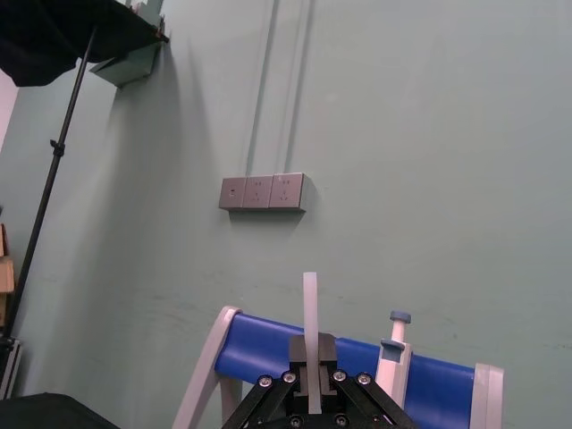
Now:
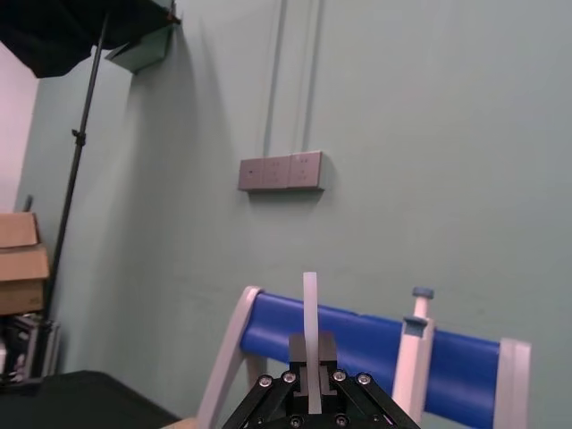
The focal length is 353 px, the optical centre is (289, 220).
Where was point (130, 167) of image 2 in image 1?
[109, 181]
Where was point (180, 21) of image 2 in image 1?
[168, 40]
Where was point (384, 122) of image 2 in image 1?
[365, 148]
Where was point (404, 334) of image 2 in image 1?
[381, 359]
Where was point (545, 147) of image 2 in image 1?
[516, 179]
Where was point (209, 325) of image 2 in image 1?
[183, 346]
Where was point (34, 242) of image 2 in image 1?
[1, 254]
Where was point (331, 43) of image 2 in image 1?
[316, 69]
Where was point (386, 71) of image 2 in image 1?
[368, 99]
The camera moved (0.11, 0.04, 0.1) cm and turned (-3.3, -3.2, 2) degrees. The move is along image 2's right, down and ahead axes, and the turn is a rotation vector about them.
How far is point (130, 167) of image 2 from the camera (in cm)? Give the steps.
Same point in image 1: (109, 181)
Lens distortion: small
Without the rotation = (109, 181) rotated by (3.3, 3.2, -2) degrees = (130, 167)
Shift in x = 130 - 130 = 0 px, too small to triangulate
Depth by eye ≈ 146.7 cm
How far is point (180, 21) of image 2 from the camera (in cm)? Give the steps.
Same point in image 1: (168, 40)
Lens distortion: small
Without the rotation = (168, 40) rotated by (3.3, 3.2, -2) degrees = (180, 21)
Shift in x = 180 - 180 = 0 px, too small to triangulate
Depth by eye ≈ 143.1 cm
